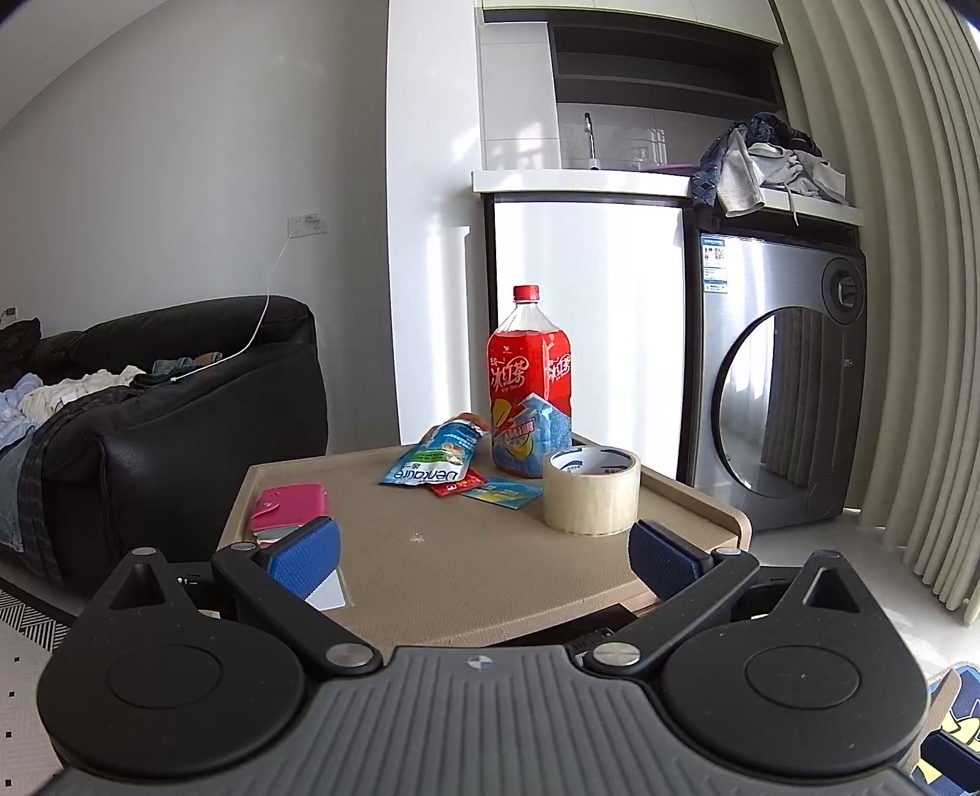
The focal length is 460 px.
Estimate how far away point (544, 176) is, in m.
0.936
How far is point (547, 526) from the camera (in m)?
0.393
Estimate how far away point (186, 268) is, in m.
1.595
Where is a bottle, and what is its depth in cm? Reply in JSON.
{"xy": [529, 392], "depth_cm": 48.1}
